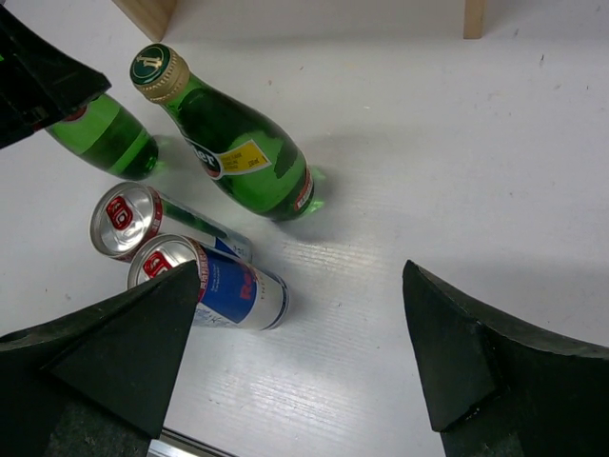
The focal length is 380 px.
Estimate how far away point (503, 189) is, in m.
0.29
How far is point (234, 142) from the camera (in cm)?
23.4
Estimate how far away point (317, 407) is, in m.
0.29
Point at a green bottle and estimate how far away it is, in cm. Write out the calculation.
Location: (102, 133)
Edges: (89, 162), (128, 112)
Apparent span = √((128 − 89)² + (162 − 112)²) = 63 px
Real span ≈ 6.3 cm
Distance = focal length × real span ÷ apparent span = 380 × 6.3 ÷ 63 = 38.0 cm
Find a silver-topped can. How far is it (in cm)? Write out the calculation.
Location: (240, 295)
Edges: (193, 323), (223, 254)
Apparent span = √((223 − 193)² + (323 − 254)²) = 75 px
Real span ≈ 4.5 cm
Distance = focal length × real span ÷ apparent span = 380 × 4.5 ÷ 75 = 22.8 cm
